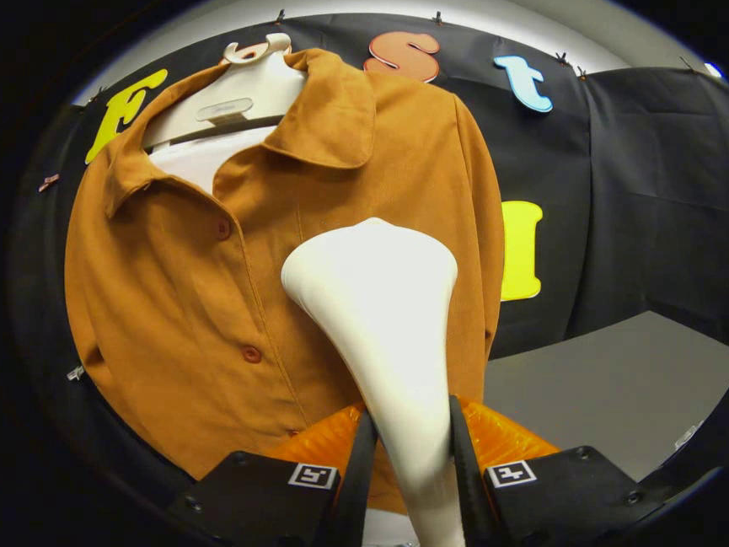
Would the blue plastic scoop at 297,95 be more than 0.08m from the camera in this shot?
not visible
Give a pixel on a rust-orange button-up shirt, and its distance along the optical axis in metres.
205,296, 0.168m
Where in the image do you see the button placket, and how far from the camera (in metres)?
251,354, 0.176m
